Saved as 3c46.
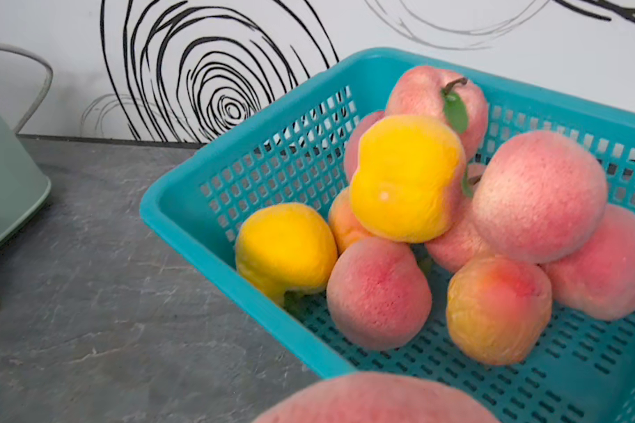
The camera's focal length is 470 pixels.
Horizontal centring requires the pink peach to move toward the left.
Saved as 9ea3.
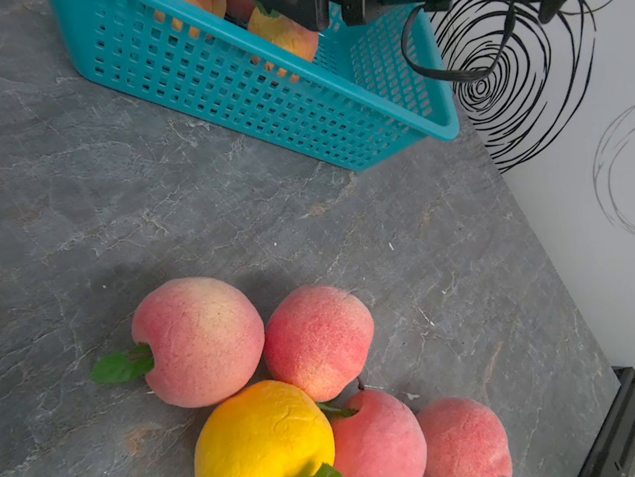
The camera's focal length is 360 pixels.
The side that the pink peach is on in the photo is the left.
